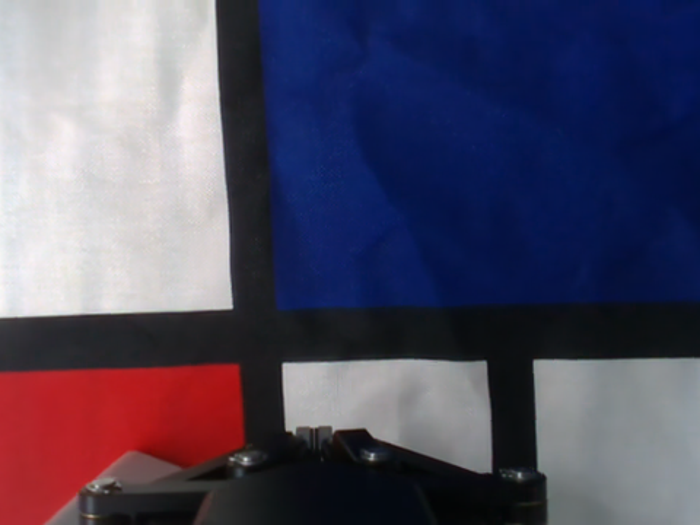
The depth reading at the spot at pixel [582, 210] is 301 mm.
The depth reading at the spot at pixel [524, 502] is 130 mm.
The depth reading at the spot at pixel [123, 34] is 308 mm.
